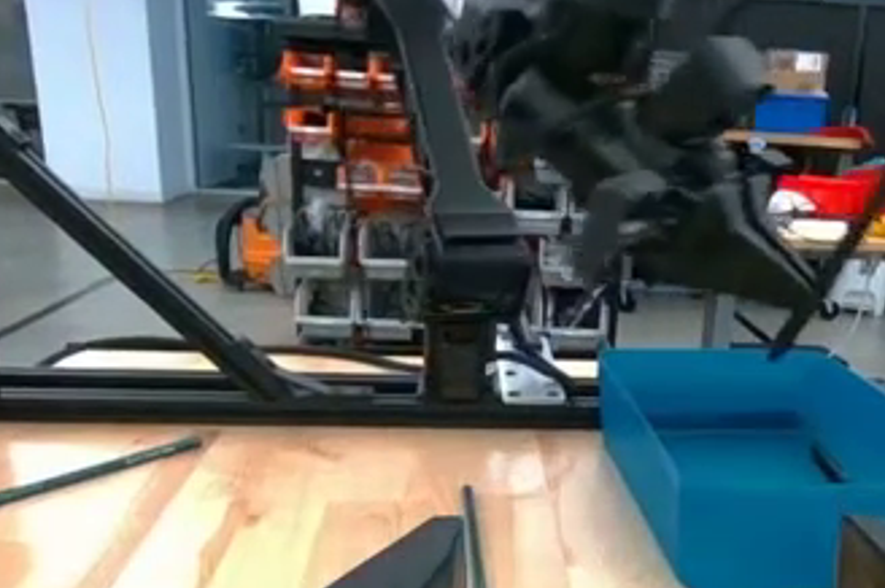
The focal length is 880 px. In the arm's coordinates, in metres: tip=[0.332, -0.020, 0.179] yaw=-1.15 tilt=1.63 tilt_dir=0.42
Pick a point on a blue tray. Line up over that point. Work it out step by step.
Blue tray: pixel (781, 494)
Spot straight below the gripper: below the picture
Gap right in the picture ≈ 0.103 m
Gap up in the picture ≈ 0.308 m
Picture right, in the arm's axes = (cos(yaw), sin(yaw)) = (cos(-1.15), sin(-1.15)) = (0.408, -0.913)
Picture up, in the arm's axes = (-sin(yaw), cos(yaw)) = (0.913, 0.408)
Move = gap right · picture right + gap up · picture up = 0.103 · (0.408, -0.913) + 0.308 · (0.913, 0.408) = (0.323, 0.032) m
New position = tip + move = (0.332, -0.020) + (0.323, 0.032) = (0.655, 0.012) m
Distance to move = √(0.323² + 0.032²) = 0.325 m
Lined up to begin with (within 0.02 m)? 0.325 ≥ 0.02, so no
